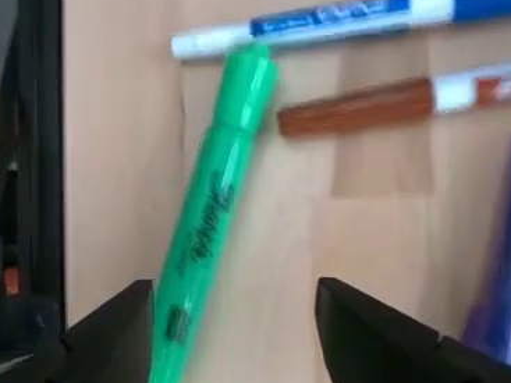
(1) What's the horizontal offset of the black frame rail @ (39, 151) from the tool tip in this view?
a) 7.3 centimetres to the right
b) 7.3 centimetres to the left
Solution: b)
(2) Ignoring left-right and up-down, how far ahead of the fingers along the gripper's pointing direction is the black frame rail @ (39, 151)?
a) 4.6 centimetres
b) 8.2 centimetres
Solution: b)
